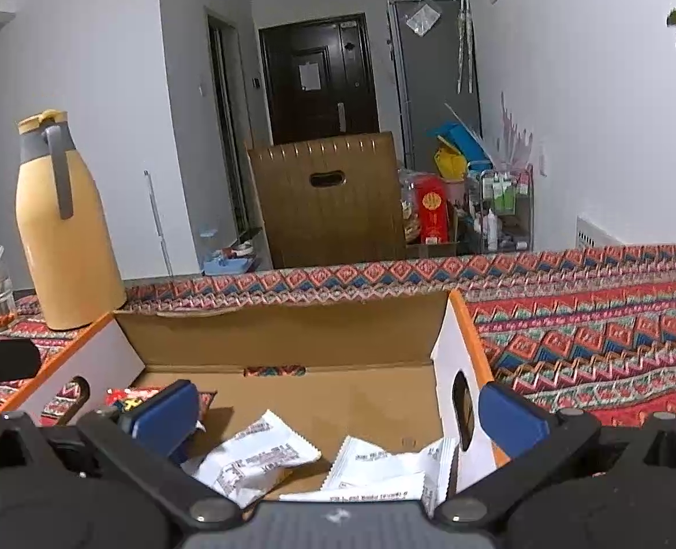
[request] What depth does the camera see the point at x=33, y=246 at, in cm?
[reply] 49.1cm
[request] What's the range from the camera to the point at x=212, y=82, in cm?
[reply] 315.5cm
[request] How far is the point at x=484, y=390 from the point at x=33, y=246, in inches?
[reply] 23.7in
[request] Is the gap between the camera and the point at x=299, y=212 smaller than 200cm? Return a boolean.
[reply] True
